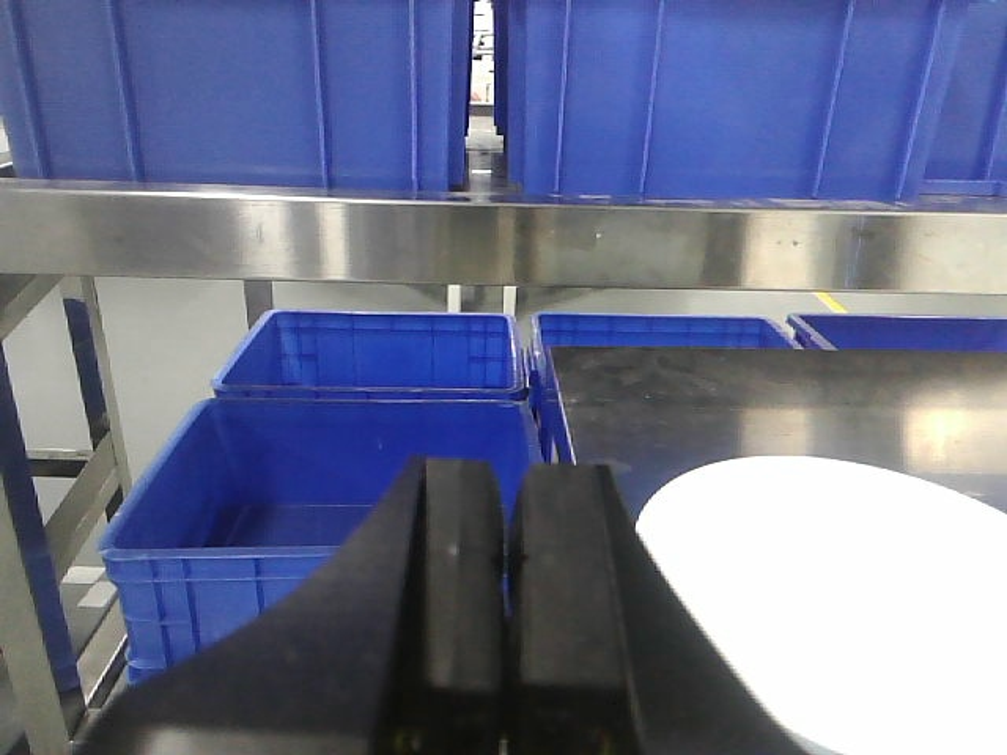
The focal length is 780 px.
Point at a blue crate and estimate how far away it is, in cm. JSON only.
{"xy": [641, 98], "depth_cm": 56.4}
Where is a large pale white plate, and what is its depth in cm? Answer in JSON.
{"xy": [844, 582], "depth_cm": 32.1}
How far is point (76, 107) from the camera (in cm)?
54.6
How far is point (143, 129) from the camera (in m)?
0.55
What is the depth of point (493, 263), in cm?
53.8
